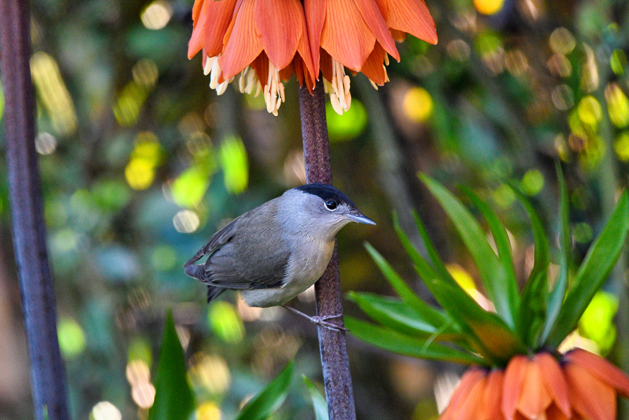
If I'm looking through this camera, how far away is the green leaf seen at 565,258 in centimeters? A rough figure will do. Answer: Approx. 30cm.
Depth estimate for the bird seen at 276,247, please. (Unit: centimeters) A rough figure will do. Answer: Approx. 35cm.
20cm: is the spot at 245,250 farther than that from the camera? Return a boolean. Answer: True
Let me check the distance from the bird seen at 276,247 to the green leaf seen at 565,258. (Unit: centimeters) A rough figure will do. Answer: Approx. 12cm.
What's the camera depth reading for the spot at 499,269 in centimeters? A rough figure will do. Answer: Approx. 32cm.
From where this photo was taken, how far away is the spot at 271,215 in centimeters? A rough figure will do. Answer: Approx. 36cm.
